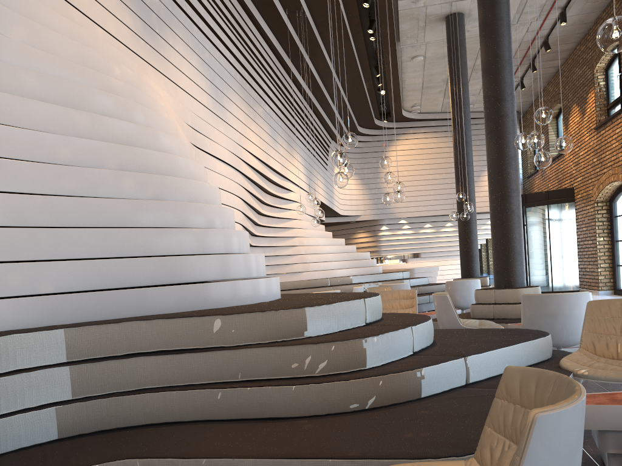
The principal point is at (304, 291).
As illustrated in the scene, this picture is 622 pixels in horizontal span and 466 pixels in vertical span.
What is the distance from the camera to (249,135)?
25.7ft

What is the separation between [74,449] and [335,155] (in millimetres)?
3834

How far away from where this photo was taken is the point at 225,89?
6.87 metres

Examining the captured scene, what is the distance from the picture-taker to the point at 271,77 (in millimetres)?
9827

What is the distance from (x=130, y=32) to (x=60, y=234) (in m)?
2.45

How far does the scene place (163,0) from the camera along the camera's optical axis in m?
5.18

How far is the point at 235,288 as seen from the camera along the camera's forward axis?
11.2ft

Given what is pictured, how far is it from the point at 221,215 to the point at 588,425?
2.63 meters

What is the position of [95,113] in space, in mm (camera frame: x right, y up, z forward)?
(-1304, 1106, 3329)

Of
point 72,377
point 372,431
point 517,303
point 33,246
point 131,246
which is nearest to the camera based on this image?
point 372,431

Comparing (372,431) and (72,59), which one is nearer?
(372,431)

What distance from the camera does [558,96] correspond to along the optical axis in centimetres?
1500

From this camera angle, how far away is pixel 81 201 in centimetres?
303

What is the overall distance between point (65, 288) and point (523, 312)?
376cm

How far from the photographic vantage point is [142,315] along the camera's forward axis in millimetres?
3058

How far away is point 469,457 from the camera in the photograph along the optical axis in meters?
2.03

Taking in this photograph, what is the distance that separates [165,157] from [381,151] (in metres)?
15.9

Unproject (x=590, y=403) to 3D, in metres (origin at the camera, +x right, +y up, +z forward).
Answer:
(1.39, -0.55, 2.60)

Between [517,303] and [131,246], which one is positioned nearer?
[131,246]

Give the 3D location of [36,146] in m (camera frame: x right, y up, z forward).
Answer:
(-1.46, 0.79, 2.92)

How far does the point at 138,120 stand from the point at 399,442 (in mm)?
2778

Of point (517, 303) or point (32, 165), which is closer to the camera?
point (32, 165)

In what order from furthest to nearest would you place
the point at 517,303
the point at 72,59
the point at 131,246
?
the point at 517,303 > the point at 72,59 > the point at 131,246
